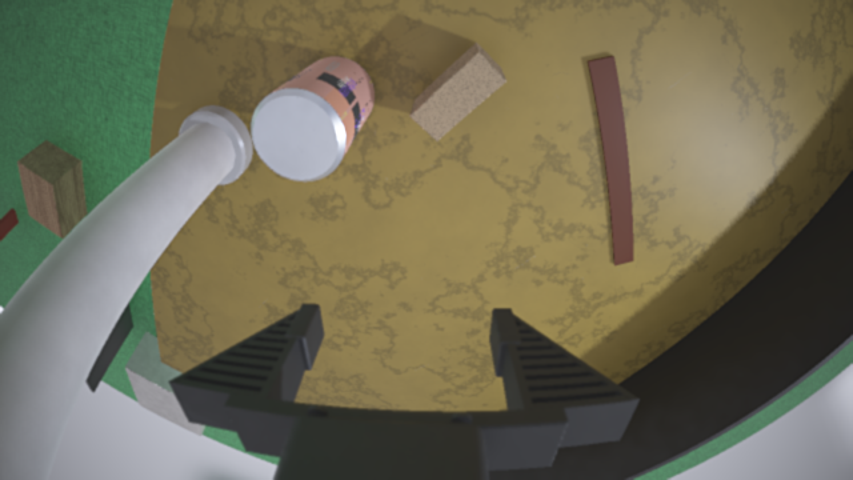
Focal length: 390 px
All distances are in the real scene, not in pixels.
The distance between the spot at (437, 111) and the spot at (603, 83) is 15.6 centimeters.
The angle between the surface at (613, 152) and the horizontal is 0 deg.
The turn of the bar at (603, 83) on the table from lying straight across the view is 69 deg.
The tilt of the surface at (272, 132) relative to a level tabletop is 0 deg.
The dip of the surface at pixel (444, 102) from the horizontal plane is 0 deg.
